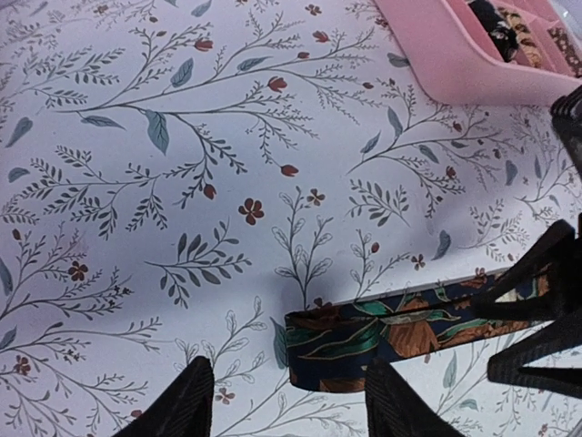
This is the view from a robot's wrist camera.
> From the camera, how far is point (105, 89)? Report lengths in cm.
Point (105, 89) sits about 20.5 centimeters away.
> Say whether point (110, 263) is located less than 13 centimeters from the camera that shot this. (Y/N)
N
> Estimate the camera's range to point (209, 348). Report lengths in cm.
About 18.0 centimeters from the camera.
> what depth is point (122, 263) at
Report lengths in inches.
7.1 inches or so.
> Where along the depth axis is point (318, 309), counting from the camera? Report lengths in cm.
Around 19.5 centimeters.
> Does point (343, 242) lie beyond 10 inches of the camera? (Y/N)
N
